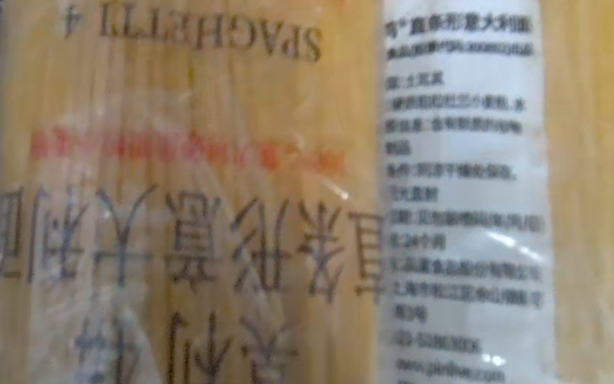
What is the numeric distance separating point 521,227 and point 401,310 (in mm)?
26

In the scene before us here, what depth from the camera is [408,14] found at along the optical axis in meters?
0.117

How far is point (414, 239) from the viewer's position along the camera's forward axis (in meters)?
0.109

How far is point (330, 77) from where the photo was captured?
0.300ft

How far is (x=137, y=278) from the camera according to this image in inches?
2.90

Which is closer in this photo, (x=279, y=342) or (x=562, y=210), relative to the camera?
(x=279, y=342)

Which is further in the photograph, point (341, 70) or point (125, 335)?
point (341, 70)

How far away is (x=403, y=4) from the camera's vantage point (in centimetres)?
11.8

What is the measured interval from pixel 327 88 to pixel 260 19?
16 millimetres

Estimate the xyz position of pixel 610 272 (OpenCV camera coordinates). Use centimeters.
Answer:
(5.3, 1.4, 11.6)

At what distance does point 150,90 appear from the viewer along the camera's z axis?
7.9cm

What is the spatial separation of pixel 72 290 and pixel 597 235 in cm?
9.7

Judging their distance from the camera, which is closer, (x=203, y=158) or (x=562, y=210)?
(x=203, y=158)

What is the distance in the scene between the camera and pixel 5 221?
75 millimetres

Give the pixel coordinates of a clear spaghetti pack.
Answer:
[177, 139]

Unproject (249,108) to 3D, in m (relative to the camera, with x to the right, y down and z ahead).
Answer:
(-0.010, -0.013, 0.085)

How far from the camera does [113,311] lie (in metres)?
0.072
